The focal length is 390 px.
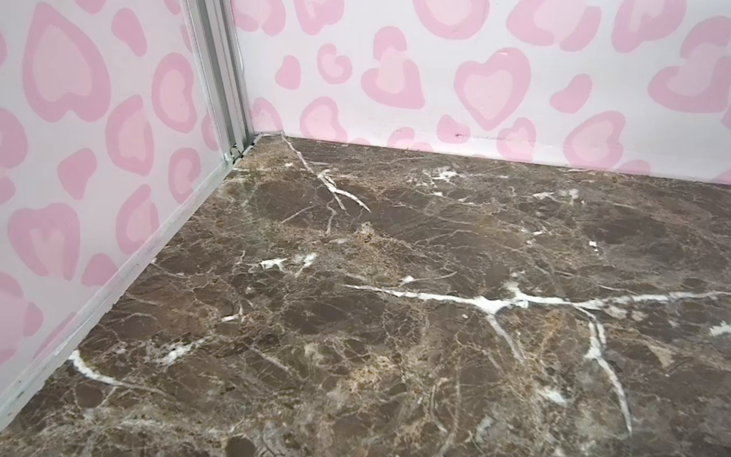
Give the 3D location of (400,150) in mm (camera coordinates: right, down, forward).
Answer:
(37, -77, 437)

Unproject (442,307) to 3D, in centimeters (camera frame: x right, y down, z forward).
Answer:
(5.2, 5.2, 26.7)

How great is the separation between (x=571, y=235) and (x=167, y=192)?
39.0 centimetres

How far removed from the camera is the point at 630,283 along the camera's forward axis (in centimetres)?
28.5

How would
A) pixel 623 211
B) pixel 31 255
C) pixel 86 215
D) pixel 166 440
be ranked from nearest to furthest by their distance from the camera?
pixel 166 440, pixel 31 255, pixel 86 215, pixel 623 211

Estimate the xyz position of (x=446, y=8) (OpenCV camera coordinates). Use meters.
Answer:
(0.076, -0.192, 0.395)

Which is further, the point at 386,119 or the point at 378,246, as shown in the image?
the point at 386,119

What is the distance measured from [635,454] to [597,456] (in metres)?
0.020

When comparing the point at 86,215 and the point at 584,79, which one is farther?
the point at 584,79

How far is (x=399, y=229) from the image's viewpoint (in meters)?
0.333

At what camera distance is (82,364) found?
0.763 ft

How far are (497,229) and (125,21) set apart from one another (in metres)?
0.356

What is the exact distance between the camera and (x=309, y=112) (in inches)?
19.10

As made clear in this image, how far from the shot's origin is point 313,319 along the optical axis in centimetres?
26.0

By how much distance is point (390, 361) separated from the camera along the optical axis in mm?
235

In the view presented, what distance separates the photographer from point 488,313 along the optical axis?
0.263m

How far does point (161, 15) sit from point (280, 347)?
32.5 cm

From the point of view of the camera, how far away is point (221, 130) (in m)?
0.485

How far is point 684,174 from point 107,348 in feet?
1.783

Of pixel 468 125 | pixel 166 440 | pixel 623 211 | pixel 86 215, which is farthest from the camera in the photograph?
pixel 468 125

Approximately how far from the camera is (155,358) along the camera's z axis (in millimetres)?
237

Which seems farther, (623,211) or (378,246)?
(623,211)

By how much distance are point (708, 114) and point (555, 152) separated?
13.2 cm
